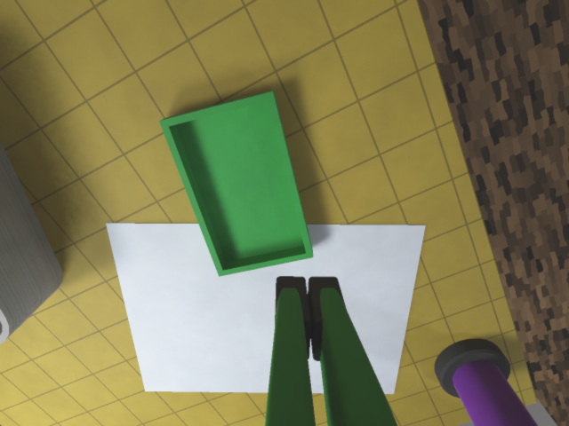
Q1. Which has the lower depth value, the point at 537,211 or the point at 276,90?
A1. the point at 276,90

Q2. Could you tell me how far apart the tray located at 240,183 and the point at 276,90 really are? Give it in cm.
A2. about 9.9 centimeters

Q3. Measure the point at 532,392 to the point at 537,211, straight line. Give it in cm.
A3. about 99.8 centimeters

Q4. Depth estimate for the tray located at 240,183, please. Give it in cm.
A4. about 35.7 centimeters

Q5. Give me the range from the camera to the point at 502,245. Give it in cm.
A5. about 131.2 centimeters

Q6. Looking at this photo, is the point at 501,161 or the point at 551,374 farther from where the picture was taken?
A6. the point at 551,374

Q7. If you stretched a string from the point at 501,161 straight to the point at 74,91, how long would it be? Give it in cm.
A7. about 127.8 centimeters

